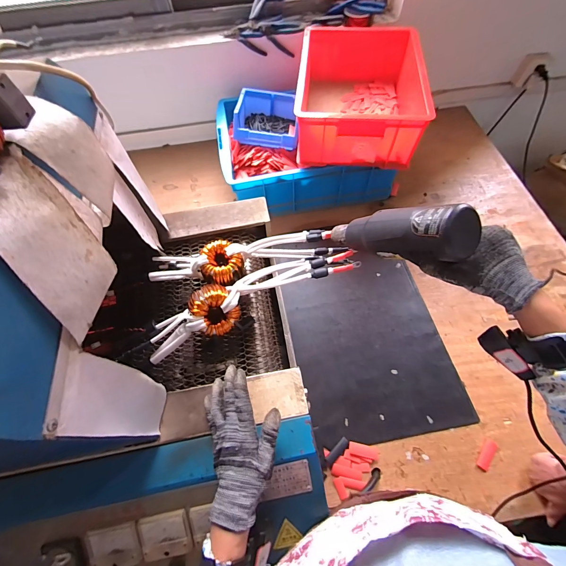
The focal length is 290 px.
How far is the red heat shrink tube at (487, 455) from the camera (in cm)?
59.5
